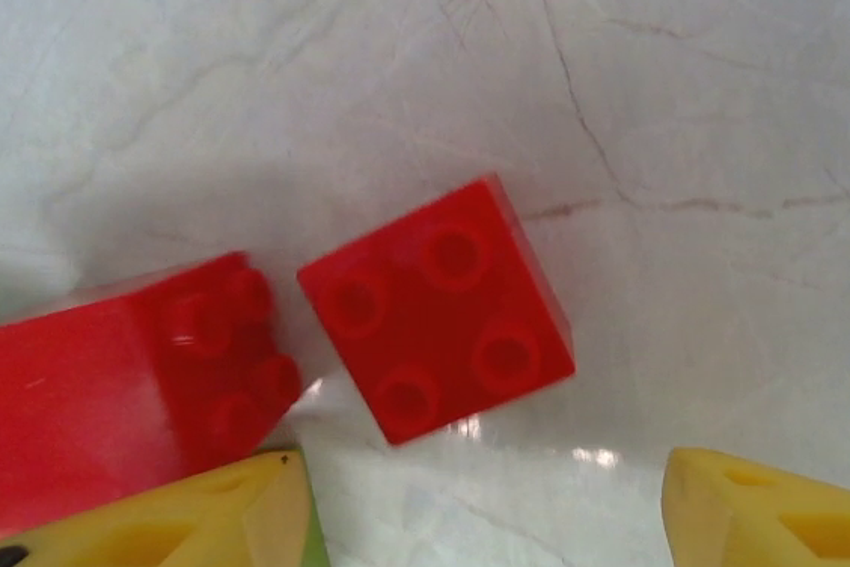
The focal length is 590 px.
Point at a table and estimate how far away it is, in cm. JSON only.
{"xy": [722, 76], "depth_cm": 9.2}
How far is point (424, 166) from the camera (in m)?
0.10
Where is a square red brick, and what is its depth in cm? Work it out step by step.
Pixel: (437, 311)
Endpoints: (393, 220), (488, 409)
Apparent size = √((488 − 393)² + (409 − 220)²) = 212 px
Actual size ≈ 3.0 cm
Distance from the camera = focal length × actual size / apparent size = 590 × 3.0 / 212 = 8.3 cm
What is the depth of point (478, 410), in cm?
8.6
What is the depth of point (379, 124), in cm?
10.0
